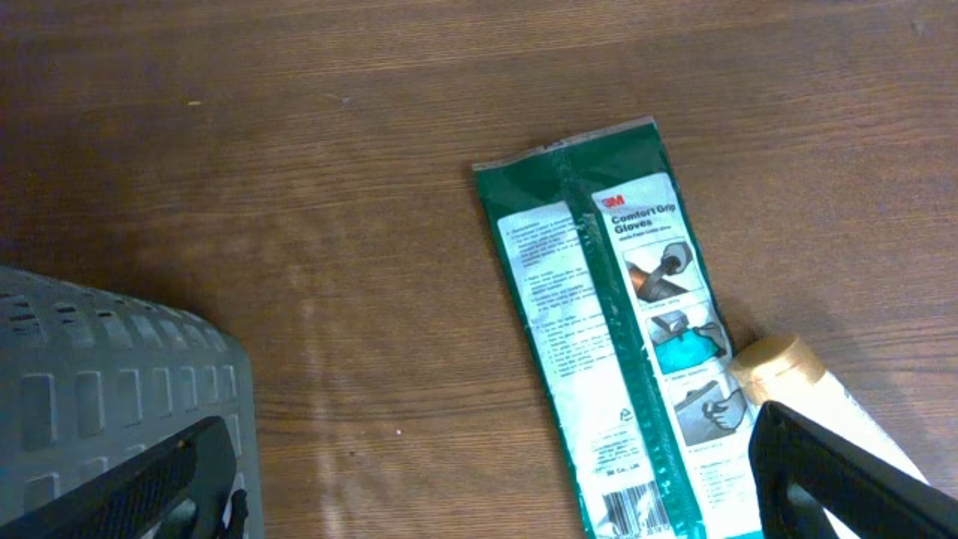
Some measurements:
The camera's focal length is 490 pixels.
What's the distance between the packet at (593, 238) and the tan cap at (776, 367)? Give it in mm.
About 138mm.
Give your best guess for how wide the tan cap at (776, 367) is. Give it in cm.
About 4.6cm.
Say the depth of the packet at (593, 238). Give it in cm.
About 34.2cm.
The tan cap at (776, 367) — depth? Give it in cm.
About 29.4cm.
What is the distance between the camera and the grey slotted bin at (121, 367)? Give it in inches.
About 8.5in.
